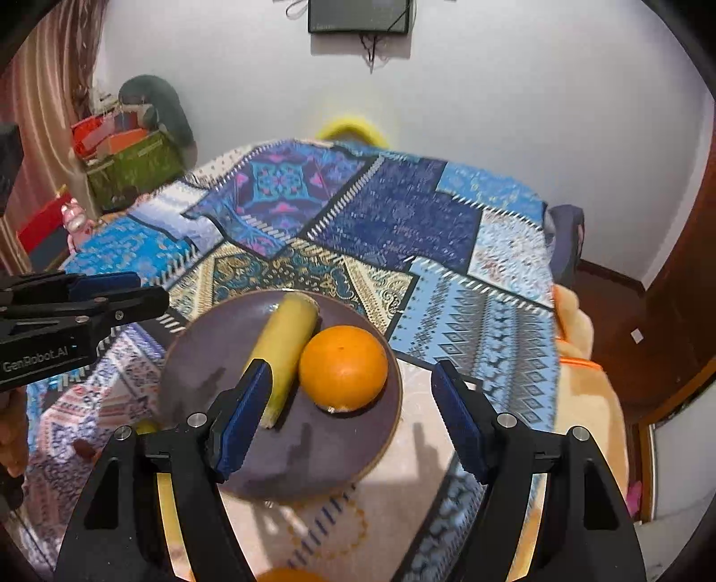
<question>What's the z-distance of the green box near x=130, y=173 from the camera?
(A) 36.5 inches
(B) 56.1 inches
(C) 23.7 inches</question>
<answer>(A) 36.5 inches</answer>
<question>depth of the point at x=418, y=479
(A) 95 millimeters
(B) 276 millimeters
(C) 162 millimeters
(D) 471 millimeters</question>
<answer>(C) 162 millimeters</answer>
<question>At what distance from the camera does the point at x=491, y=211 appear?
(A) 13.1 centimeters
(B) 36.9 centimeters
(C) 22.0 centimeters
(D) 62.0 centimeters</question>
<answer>(B) 36.9 centimeters</answer>
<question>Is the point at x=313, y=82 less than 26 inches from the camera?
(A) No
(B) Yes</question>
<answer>(A) No</answer>
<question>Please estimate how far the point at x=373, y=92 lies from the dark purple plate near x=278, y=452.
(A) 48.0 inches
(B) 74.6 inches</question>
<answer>(A) 48.0 inches</answer>
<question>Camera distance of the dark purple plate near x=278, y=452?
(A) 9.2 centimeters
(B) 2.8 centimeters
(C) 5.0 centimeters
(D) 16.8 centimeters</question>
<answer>(D) 16.8 centimeters</answer>
